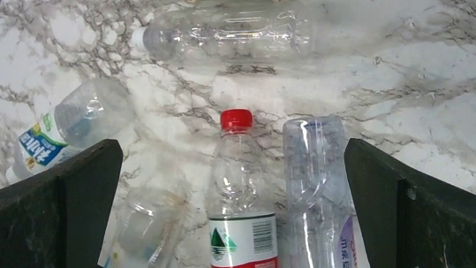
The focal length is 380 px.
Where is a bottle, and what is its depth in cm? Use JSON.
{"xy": [233, 181], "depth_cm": 40.9}
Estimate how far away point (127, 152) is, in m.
0.48
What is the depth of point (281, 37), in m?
0.41
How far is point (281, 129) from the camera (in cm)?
39.6
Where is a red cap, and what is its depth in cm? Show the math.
Pixel: (236, 118)
Edge pixels: (220, 120), (251, 117)
Apparent size = √((251 − 220)² + (120 − 117)²) = 31 px
Real size ≈ 3.1 cm
Depth = focal length × real size ÷ apparent size = 380 × 3.1 ÷ 31 = 38.0 cm
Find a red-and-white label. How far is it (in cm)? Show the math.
Pixel: (241, 236)
Edge pixels: (211, 263), (277, 259)
Apparent size = √((277 − 211)² + (263 − 259)²) = 66 px
Real size ≈ 5.7 cm
Depth = focal length × real size ÷ apparent size = 380 × 5.7 ÷ 66 = 32.8 cm
